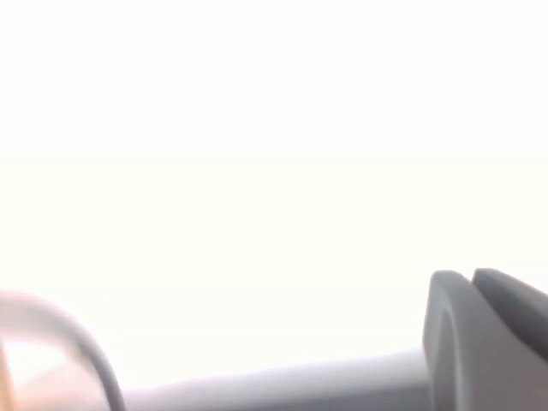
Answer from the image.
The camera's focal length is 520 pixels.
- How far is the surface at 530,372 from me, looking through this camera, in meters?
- 0.070m
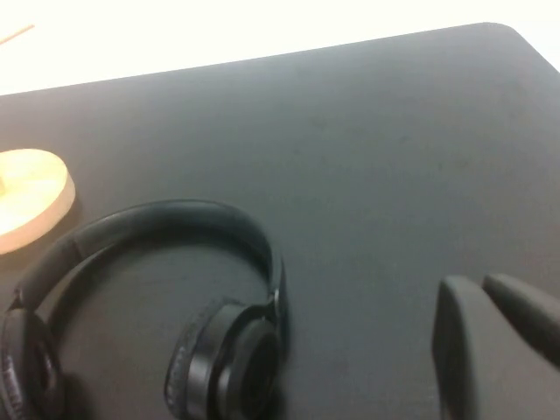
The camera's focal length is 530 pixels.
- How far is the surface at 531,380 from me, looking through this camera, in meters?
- 0.071m
